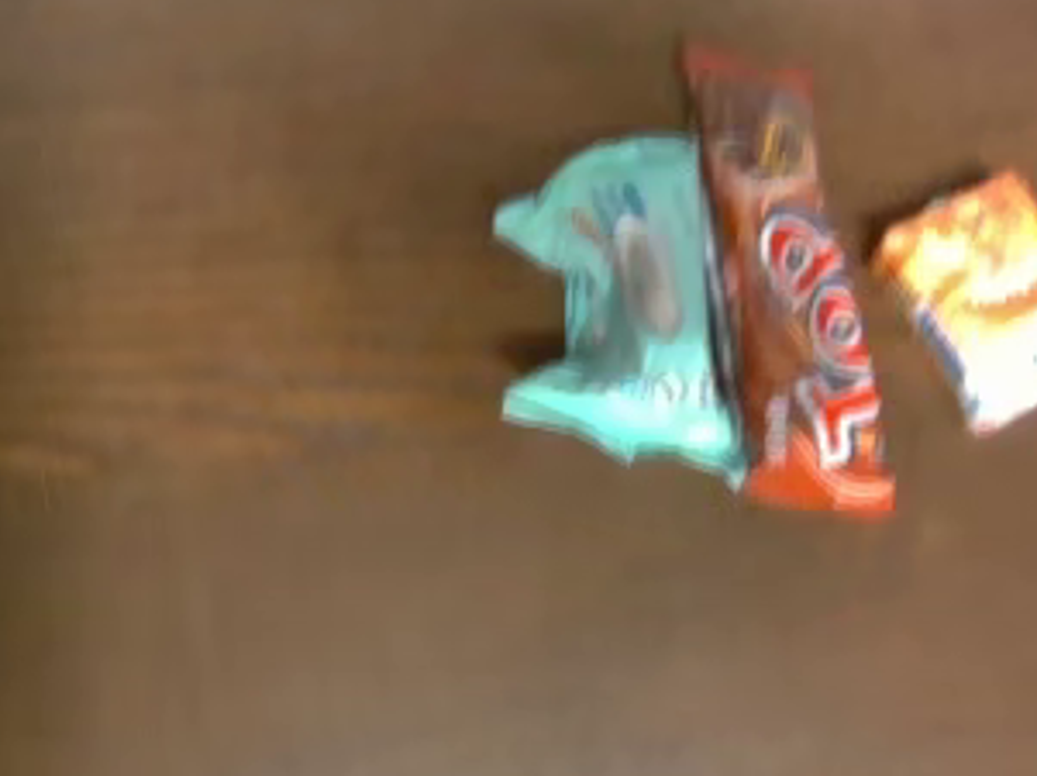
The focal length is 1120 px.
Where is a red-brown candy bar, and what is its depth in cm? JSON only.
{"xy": [801, 360], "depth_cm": 35.6}
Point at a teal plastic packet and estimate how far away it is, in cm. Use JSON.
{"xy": [614, 225], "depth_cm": 36.5}
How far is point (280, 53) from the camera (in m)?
0.427
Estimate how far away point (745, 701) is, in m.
0.371
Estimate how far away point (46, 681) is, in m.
0.384
